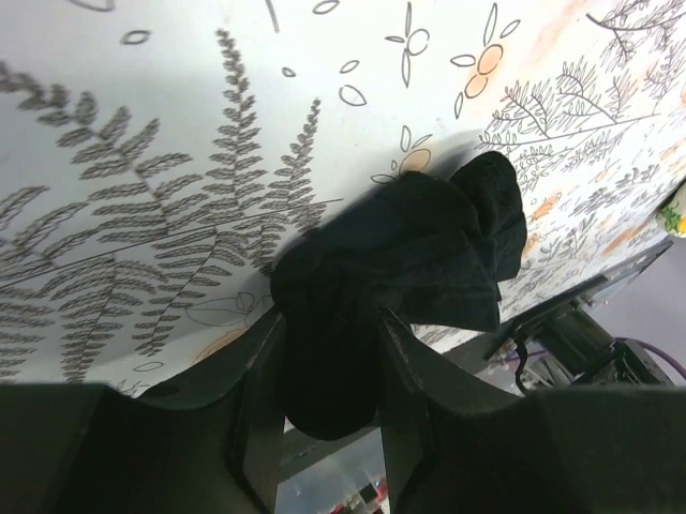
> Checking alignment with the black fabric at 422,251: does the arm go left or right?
Right
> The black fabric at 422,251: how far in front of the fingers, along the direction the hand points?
6 mm
